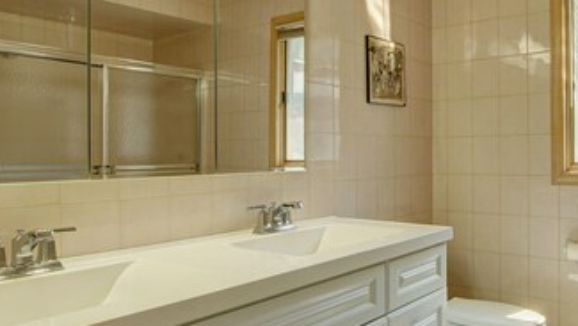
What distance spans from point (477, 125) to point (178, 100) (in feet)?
4.99

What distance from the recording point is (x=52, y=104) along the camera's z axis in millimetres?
1423

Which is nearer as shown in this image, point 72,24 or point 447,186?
point 72,24

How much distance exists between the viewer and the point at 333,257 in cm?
127

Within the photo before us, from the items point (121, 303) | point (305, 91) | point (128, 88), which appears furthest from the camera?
point (305, 91)

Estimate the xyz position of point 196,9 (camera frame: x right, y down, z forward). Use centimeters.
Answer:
(-27, -48, 170)

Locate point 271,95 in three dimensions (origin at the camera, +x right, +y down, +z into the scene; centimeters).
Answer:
(-5, -24, 191)

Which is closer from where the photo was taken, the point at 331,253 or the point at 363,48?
the point at 331,253

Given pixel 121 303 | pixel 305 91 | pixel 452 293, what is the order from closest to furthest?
pixel 121 303 < pixel 305 91 < pixel 452 293

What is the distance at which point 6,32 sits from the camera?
1.35 meters

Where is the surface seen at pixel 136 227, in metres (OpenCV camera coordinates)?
(-0.40, 0.17, 1.54)

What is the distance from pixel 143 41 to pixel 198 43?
175mm

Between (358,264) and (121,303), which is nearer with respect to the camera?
(121,303)

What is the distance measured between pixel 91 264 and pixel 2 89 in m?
0.45

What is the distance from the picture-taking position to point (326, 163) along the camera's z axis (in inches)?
82.1

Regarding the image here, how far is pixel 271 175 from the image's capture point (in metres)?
1.90

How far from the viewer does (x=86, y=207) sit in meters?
1.45

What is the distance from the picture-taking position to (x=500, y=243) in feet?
8.01

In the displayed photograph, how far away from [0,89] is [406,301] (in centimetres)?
116

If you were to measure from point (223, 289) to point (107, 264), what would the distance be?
16.3 inches

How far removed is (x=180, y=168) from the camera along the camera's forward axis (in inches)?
65.7

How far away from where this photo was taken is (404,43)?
8.12 ft

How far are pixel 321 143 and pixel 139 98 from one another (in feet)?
2.39
